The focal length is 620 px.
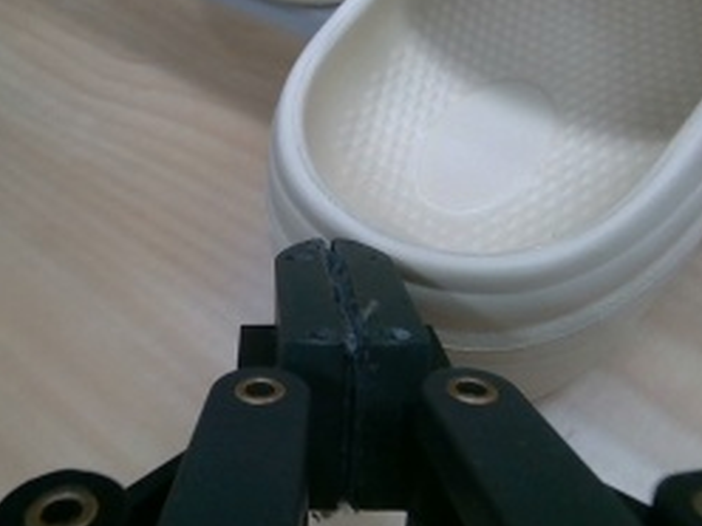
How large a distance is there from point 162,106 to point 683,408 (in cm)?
17.3

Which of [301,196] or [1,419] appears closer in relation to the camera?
[301,196]

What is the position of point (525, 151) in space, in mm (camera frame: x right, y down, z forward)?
(46, -30, 172)

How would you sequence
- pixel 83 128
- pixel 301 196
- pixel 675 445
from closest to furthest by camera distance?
pixel 301 196 < pixel 675 445 < pixel 83 128

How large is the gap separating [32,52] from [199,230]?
4.35 inches

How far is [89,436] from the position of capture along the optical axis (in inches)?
5.92

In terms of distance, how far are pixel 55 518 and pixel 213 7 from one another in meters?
0.210

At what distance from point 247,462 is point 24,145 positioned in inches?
7.14

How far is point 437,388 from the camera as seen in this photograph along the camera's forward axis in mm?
75

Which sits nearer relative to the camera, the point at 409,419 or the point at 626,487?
the point at 409,419

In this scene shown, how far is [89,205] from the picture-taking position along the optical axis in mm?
185

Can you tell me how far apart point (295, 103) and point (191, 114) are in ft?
0.244

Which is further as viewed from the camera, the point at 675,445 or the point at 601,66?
the point at 601,66

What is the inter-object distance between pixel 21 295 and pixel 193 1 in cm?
12.9

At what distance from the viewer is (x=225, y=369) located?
158mm

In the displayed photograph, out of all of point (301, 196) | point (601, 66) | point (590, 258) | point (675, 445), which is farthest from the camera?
point (601, 66)

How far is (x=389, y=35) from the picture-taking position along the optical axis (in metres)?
0.172

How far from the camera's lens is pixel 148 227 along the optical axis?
180mm

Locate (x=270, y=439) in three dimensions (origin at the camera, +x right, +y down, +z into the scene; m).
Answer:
(-0.008, 0.018, 0.063)

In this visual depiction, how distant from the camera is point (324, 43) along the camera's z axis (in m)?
0.152

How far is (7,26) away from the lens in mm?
227

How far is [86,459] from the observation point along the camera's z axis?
148 millimetres

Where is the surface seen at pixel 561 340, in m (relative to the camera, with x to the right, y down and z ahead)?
(0.040, 0.015, 0.125)
